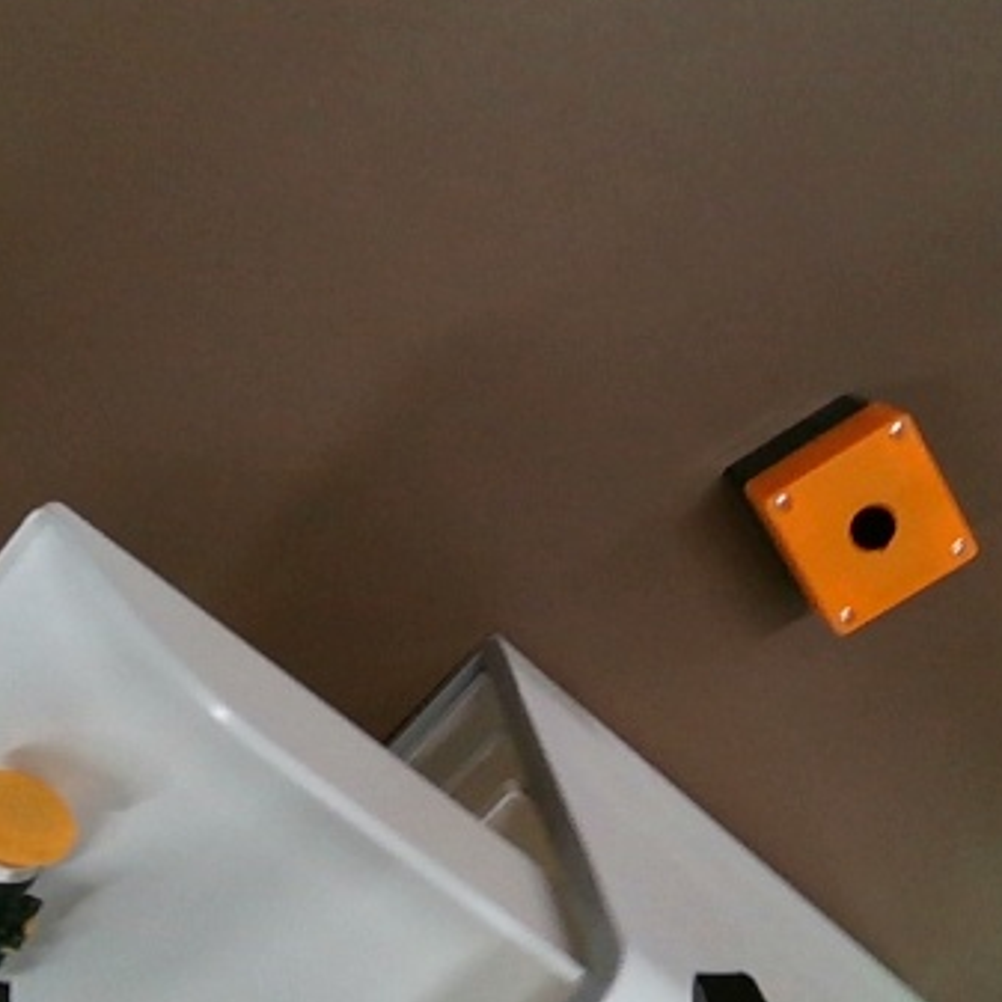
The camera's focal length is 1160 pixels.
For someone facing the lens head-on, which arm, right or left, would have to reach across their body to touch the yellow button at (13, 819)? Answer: left
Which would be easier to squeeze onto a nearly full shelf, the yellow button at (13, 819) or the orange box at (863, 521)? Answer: the yellow button
